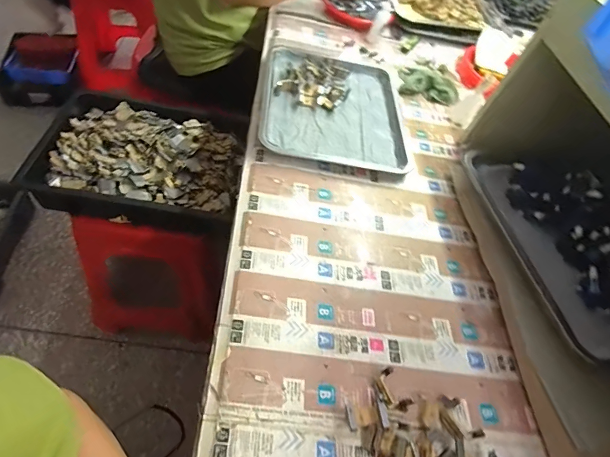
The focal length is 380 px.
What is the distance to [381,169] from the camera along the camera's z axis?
0.622 metres

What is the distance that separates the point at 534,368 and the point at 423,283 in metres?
0.159

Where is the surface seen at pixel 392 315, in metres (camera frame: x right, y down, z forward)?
(0.109, 0.111, 0.488)

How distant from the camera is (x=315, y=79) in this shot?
2.323 ft

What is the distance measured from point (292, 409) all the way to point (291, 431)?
0.021 meters

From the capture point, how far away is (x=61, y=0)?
1.675m

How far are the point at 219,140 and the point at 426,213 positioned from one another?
478 millimetres

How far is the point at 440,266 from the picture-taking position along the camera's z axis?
54.9 centimetres

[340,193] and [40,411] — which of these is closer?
[40,411]

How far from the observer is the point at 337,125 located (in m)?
0.675

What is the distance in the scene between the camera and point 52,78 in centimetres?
149.5

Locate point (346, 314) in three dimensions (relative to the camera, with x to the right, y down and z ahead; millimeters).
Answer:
(51, 107, 474)

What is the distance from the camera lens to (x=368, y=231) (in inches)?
22.07

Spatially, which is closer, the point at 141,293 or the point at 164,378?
the point at 141,293

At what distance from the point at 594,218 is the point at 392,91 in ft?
1.300

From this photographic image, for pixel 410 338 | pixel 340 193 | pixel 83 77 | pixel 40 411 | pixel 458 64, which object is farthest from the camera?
pixel 83 77

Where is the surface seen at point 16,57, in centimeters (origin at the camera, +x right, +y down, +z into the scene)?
(-115.3, -68.6, 141.0)

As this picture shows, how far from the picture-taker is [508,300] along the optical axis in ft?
1.778

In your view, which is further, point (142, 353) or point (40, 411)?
point (142, 353)

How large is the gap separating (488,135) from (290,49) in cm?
40.5

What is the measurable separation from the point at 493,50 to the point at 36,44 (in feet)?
5.488

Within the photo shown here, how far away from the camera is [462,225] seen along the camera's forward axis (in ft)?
1.989

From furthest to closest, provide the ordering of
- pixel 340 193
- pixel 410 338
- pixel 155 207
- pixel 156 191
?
pixel 156 191, pixel 155 207, pixel 340 193, pixel 410 338
